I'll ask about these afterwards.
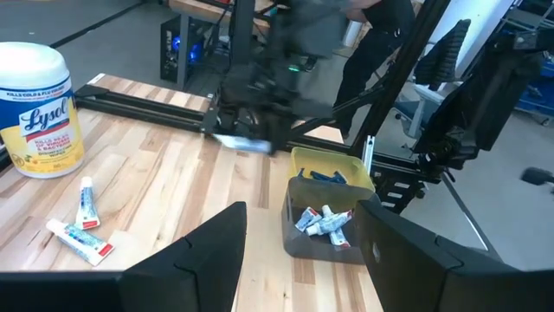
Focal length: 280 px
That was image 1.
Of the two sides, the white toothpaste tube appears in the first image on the left.
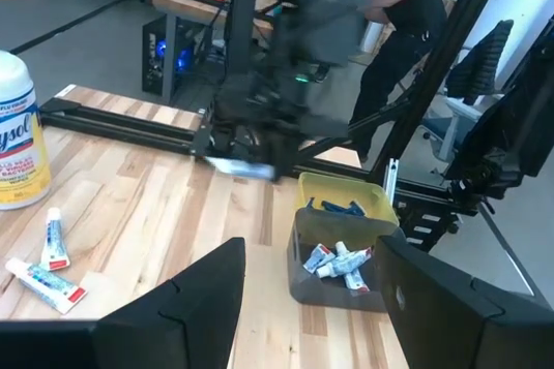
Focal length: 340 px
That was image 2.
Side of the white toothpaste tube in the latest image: left.
